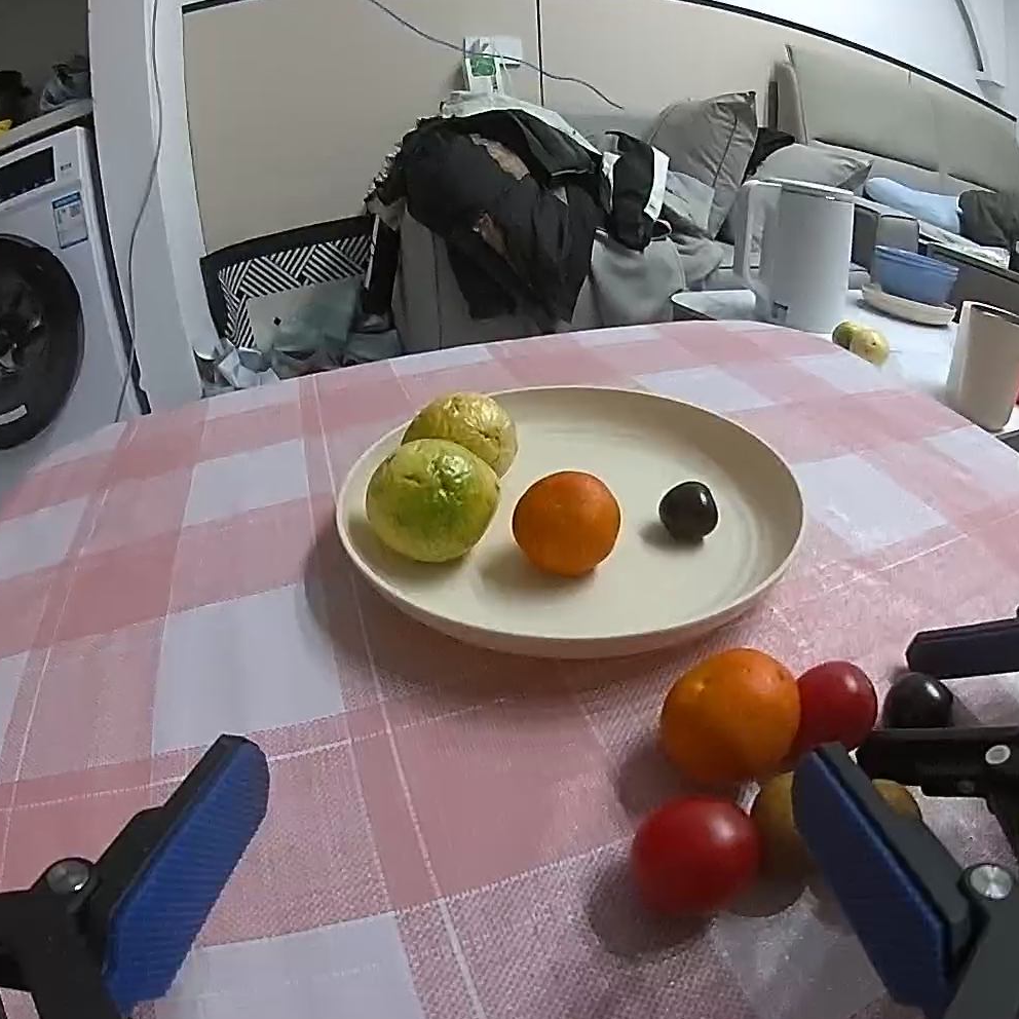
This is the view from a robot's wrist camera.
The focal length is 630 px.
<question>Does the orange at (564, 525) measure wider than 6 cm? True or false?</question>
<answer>false</answer>
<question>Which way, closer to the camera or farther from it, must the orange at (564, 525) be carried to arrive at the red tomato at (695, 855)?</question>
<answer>closer</answer>
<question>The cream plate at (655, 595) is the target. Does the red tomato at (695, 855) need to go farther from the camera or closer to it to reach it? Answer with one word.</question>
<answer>farther</answer>
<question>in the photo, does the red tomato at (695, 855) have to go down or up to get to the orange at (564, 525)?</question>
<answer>up</answer>
